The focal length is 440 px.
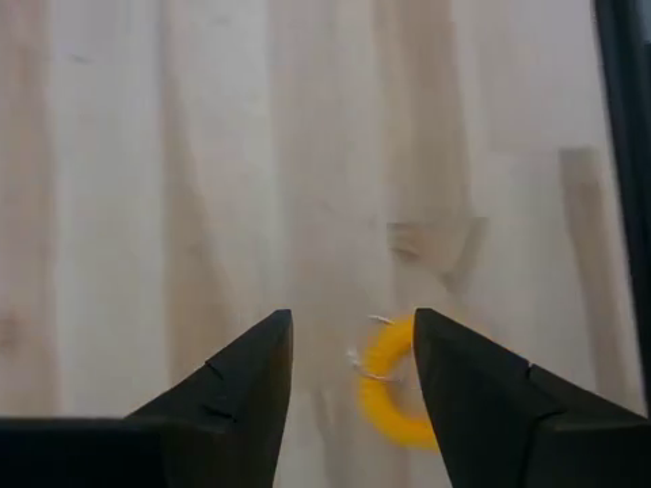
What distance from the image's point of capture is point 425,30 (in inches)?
7.32

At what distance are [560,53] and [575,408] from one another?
0.580ft

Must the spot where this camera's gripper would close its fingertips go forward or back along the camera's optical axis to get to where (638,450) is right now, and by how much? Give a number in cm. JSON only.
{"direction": "back", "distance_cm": 6.6}

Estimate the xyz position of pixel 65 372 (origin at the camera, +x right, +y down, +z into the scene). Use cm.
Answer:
(-10.1, 5.0, 16.6)

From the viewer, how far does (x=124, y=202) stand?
0.567 feet

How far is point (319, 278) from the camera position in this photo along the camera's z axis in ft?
0.572

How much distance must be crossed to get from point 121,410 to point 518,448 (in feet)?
0.499

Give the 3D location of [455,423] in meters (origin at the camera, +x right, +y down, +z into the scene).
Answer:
(0.025, 0.034, 0.084)

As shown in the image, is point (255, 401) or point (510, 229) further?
point (510, 229)

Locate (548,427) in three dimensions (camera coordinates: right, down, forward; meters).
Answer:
(0.029, 0.024, 0.056)

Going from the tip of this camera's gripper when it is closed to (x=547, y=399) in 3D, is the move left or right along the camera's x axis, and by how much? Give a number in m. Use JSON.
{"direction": "right", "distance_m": 0.024}

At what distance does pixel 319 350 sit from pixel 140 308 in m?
0.072

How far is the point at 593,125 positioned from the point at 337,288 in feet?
0.418

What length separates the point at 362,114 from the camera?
0.594 feet

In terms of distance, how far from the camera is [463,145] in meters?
0.182

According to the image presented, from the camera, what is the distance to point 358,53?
0.183m

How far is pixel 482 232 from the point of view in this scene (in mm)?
179

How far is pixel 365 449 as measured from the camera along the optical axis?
16.9 centimetres

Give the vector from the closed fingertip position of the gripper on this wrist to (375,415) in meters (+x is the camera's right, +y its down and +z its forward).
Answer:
(0.011, 0.045, 0.056)

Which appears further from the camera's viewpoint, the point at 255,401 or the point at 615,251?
the point at 615,251

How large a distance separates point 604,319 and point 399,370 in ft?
0.283

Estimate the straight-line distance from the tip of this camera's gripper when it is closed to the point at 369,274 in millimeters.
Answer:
67

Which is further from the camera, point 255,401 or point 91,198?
point 91,198

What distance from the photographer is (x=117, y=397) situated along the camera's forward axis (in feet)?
0.545

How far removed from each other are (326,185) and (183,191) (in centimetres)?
5.7
